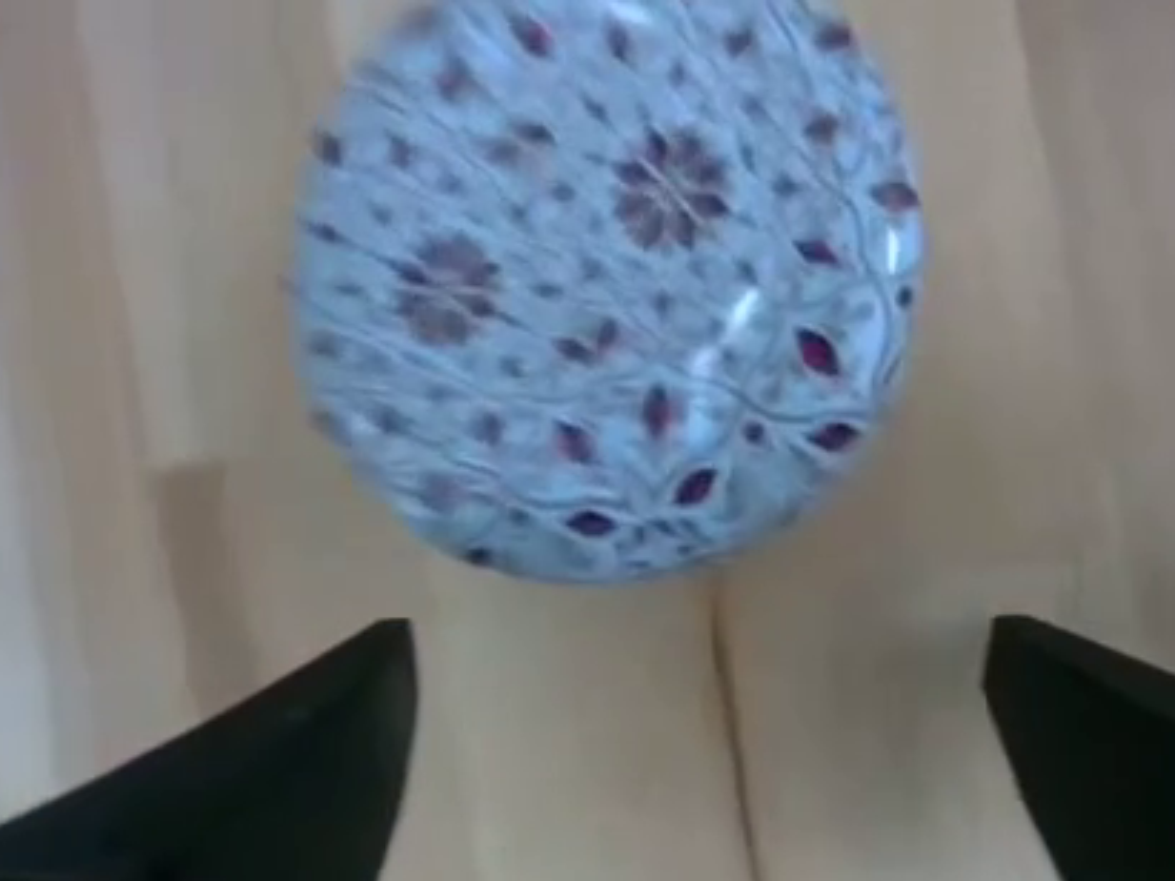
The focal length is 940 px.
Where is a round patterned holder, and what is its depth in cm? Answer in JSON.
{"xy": [616, 218], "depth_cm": 8.3}
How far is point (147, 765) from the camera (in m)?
0.07
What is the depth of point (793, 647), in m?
0.12
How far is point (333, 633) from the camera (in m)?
0.13
